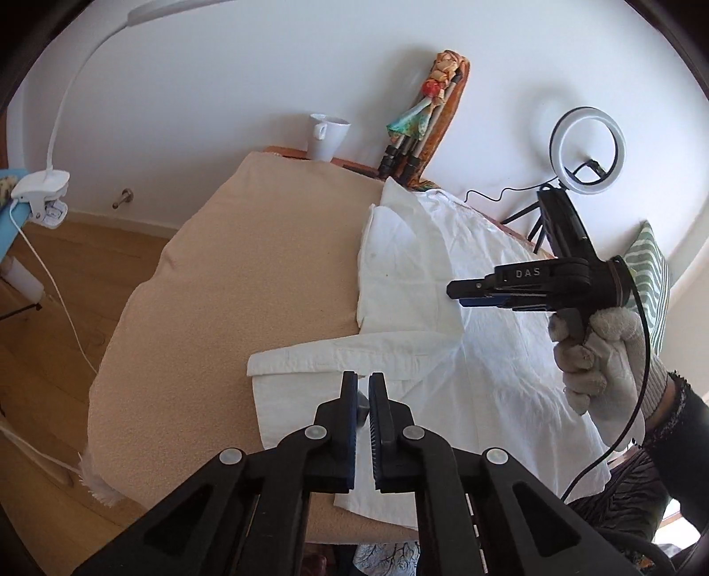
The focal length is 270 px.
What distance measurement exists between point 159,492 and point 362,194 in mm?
474

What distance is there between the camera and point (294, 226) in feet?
1.052

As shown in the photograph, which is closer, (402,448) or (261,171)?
(402,448)

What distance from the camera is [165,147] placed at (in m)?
0.503

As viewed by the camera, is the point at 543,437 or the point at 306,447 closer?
the point at 306,447

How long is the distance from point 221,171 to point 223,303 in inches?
21.83

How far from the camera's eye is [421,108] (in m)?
0.419

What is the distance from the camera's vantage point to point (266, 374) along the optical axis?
0.185 meters

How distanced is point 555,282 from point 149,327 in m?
0.327

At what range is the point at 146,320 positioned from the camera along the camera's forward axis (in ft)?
0.582

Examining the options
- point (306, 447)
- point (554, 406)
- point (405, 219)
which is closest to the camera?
point (306, 447)

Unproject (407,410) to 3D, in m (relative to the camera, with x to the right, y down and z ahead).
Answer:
(0.018, 0.039, 0.094)

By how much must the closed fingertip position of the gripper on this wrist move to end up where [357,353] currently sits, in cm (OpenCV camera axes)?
(0.0, 0.3, 8.3)

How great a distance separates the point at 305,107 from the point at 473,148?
1.321 ft

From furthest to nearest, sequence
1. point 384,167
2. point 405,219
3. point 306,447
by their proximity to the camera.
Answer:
point 384,167, point 405,219, point 306,447

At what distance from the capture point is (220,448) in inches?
5.73

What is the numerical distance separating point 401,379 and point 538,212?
28.93 inches

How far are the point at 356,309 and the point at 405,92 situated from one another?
50.8 cm

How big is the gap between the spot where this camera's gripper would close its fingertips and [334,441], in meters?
0.055

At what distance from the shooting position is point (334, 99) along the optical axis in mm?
467

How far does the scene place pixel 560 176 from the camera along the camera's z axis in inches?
19.43

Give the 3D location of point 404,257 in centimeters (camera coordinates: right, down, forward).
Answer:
(5.5, -5.6, 31.7)

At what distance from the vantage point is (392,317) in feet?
0.848

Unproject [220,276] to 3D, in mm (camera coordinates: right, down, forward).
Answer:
(-131, -27, 235)

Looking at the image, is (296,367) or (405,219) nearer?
(296,367)

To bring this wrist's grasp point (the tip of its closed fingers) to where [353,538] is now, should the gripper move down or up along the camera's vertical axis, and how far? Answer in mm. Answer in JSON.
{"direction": "down", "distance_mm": 122}

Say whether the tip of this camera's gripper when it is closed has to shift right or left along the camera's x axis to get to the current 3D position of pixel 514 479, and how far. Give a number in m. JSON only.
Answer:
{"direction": "right", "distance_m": 0.041}
